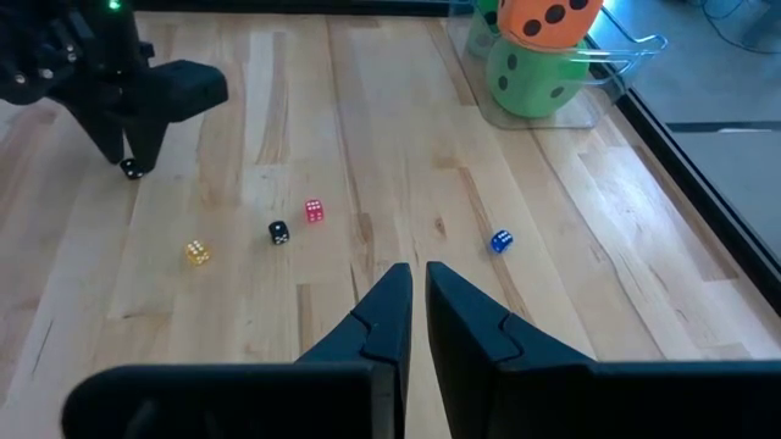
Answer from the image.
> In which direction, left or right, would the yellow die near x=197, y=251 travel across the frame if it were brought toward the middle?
right
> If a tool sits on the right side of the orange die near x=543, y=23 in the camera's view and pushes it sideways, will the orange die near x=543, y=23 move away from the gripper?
no
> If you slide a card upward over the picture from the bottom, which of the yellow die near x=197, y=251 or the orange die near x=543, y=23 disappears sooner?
the yellow die
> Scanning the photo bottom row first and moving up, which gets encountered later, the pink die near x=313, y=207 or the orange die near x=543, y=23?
the orange die
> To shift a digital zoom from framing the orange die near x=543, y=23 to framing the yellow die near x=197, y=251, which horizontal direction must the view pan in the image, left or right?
left
